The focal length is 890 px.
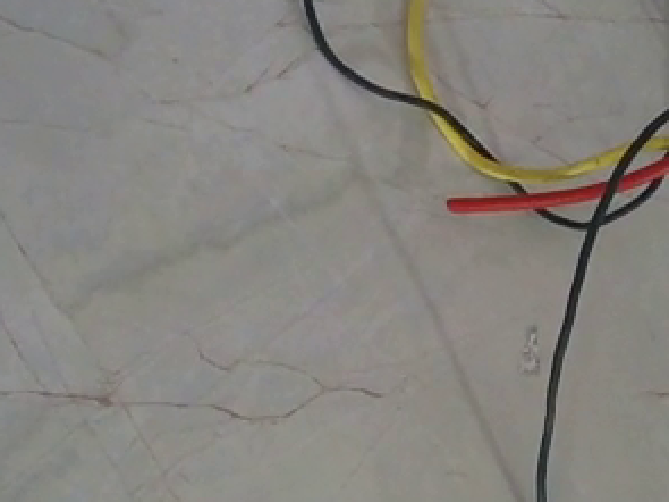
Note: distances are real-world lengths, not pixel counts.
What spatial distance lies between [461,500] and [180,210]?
0.078 metres

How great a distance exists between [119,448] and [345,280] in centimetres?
5.5

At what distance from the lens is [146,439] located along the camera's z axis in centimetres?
15.7

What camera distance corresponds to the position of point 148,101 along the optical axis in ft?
0.593

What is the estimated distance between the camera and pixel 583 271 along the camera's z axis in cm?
19.8

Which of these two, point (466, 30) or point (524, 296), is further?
point (466, 30)

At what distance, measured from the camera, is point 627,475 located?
187 millimetres

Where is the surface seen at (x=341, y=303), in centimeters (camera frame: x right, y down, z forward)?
(0.2, 1.1, 17.9)

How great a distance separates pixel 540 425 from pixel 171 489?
0.078 meters

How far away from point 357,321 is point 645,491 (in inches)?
2.98

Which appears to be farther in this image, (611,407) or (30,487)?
(611,407)

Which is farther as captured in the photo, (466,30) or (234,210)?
(466,30)

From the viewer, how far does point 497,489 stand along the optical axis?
17.6 centimetres

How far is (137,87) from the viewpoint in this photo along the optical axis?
18.1 cm

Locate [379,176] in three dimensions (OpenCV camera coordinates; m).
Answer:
(0.010, -0.016, 0.193)

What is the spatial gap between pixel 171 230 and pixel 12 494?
0.055 metres

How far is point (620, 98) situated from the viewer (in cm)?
22.6

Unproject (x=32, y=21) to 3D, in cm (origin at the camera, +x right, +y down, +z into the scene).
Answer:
(-5.5, -4.2, 17.8)

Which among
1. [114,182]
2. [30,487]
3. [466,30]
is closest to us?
[30,487]

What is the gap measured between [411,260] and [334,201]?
20mm

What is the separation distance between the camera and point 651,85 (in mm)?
232

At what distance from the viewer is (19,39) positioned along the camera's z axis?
176mm

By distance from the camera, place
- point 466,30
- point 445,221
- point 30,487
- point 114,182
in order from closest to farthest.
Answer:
point 30,487, point 114,182, point 445,221, point 466,30
